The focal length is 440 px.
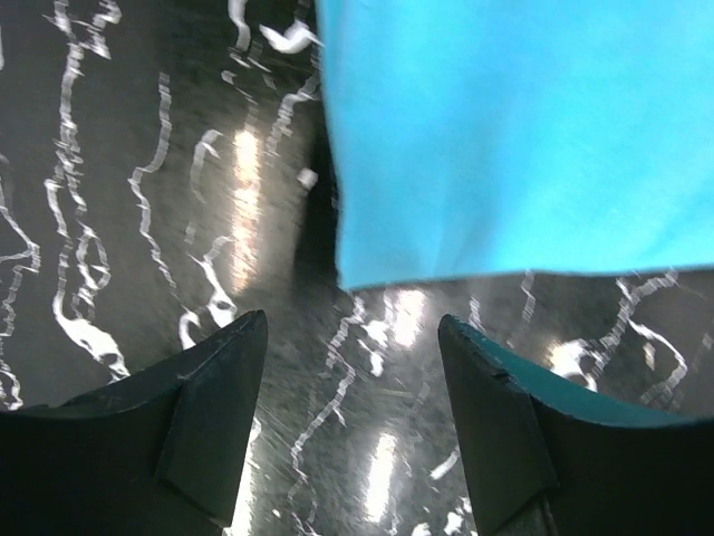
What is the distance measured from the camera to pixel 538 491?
75mm

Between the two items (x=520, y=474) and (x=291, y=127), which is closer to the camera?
(x=520, y=474)

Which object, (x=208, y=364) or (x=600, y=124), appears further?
(x=600, y=124)

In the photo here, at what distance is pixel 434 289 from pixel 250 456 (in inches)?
4.86

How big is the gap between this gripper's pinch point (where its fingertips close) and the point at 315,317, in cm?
4.1

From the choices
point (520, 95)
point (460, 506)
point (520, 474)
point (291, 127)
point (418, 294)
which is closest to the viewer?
point (520, 474)

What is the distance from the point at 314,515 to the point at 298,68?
213 millimetres

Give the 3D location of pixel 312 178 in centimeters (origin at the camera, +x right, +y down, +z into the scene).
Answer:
(-1.7, -3.6, 16.6)

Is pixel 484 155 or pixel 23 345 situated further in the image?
pixel 23 345

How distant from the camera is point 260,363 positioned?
14.5cm

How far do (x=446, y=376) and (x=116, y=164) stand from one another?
0.146 m

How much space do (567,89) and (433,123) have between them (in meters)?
0.043

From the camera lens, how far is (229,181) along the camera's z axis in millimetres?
167

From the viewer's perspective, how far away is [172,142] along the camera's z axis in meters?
0.162

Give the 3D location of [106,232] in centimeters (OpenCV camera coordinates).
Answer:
(-10.2, -1.6, 17.5)

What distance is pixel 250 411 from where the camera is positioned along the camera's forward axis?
0.433 ft

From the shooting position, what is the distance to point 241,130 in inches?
6.31

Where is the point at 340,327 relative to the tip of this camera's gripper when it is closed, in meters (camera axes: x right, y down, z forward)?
(-0.006, 0.005, 0.039)

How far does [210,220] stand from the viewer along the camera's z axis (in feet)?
0.566

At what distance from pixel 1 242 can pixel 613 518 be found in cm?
22.1

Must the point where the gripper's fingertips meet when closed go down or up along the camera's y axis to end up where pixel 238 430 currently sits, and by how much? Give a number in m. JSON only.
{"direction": "down", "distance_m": 0.024}

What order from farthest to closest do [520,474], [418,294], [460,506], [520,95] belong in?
[460,506] > [418,294] > [520,95] > [520,474]

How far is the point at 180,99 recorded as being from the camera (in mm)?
157

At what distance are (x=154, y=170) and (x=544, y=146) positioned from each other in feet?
0.465

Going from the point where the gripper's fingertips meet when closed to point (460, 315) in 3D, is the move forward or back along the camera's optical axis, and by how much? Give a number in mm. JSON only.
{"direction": "forward", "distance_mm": 36}

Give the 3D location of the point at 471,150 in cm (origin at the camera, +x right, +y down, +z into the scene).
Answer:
(3.8, -4.1, 14.5)

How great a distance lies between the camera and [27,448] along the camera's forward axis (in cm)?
4.6
